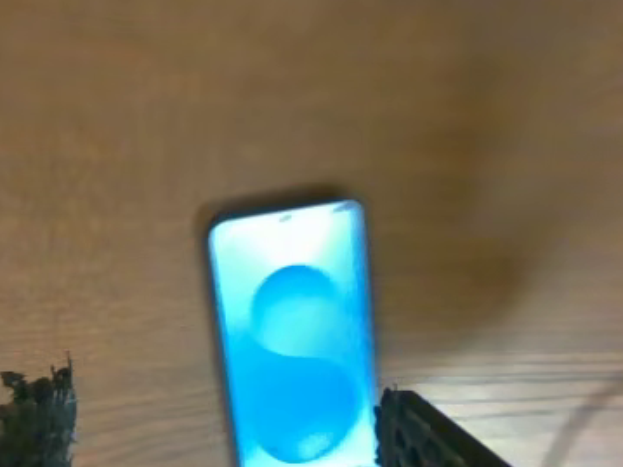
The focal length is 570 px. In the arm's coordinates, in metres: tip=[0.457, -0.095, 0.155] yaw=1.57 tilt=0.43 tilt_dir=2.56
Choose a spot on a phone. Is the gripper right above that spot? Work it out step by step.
Phone: pixel (288, 252)
Where the gripper would land: (145, 255)
Offset right in the picture ≈ 0.065 m
Offset up in the picture ≈ 0.001 m
Picture right, in the arm's axes = (cos(yaw), sin(yaw)) = (cos(1.57), sin(1.57)) = (0.001, 1.000)
Picture up, in the arm's axes = (-sin(yaw), cos(yaw)) = (-1.000, 0.001)
Move = offset right × picture right + offset up × picture up = 0.065 × (0.001, 1.000) + 0.001 × (-1.000, 0.001) = (-0.001, 0.065) m
New position = tip + move = (0.457, -0.095) + (-0.001, 0.065) = (0.456, -0.030) m
Length of the move = √((-0.001)² + 0.065²) = 0.065 m
Lined up (within 0.02 m)? 0.065 ≥ 0.02, so no
